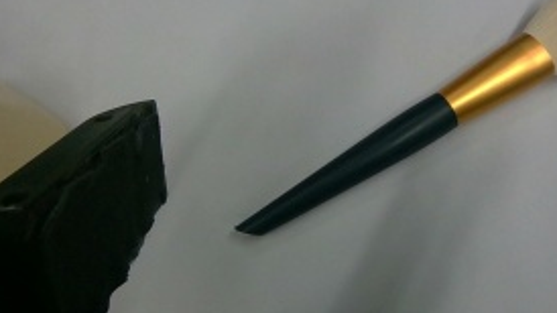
What length does the gold ferrule near column 517, row 68 have, in centimetres? Answer in a sentence.
That's around 4.5 cm.
Is the gold ferrule near column 517, row 68 small enough across to fit a 3.5 cm opening?
Yes.
